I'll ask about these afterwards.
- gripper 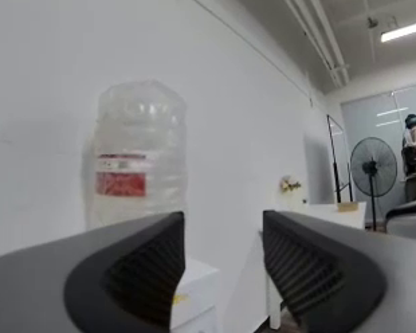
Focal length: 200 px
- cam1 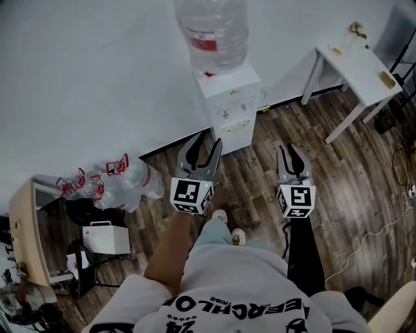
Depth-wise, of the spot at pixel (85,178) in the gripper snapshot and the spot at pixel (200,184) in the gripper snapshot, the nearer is the spot at pixel (85,178) in the gripper snapshot.
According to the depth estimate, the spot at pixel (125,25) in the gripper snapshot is 65.9 centimetres from the camera.
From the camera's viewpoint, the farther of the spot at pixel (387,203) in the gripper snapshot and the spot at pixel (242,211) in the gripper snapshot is the spot at pixel (387,203) in the gripper snapshot.
